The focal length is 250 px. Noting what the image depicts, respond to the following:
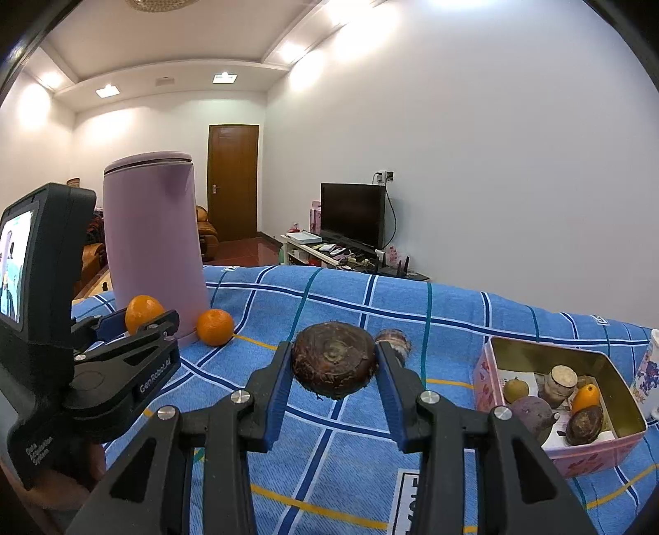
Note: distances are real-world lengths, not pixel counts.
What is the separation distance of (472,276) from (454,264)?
13.6 centimetres

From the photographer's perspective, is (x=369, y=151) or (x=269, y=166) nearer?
(x=369, y=151)

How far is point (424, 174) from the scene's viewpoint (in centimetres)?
142.1

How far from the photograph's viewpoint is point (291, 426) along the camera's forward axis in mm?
180

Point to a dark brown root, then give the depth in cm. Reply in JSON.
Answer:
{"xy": [334, 365], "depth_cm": 9.9}

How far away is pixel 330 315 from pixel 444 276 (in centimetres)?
132.9

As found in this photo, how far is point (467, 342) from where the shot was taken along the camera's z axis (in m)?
0.262

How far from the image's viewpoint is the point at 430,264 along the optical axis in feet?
4.984

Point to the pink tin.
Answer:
(571, 453)

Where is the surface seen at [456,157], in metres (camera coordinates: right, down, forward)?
(0.720, -0.729, 1.196)

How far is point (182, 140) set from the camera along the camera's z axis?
10.266ft

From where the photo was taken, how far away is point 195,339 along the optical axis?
276 mm

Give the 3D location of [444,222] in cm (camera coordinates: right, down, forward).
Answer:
(67.4, -36.7, 137.7)

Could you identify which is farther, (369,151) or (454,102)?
(369,151)

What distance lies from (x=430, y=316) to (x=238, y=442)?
0.884 ft

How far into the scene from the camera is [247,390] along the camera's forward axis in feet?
0.270

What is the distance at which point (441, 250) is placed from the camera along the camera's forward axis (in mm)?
1424

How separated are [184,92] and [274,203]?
2.722 m

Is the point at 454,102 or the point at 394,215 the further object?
the point at 394,215
